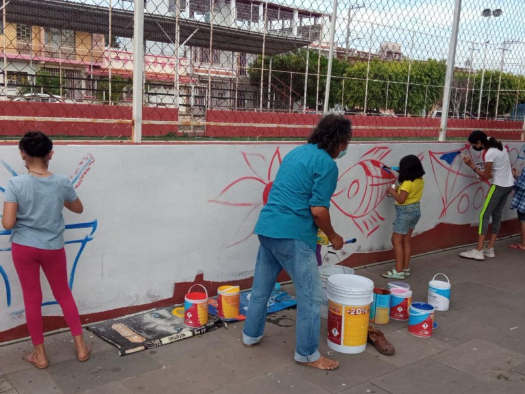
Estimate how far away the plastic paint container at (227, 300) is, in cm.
400.0
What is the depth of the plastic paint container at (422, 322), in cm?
386.9
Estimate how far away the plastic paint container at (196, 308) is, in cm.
378.1
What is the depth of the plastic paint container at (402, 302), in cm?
420.3
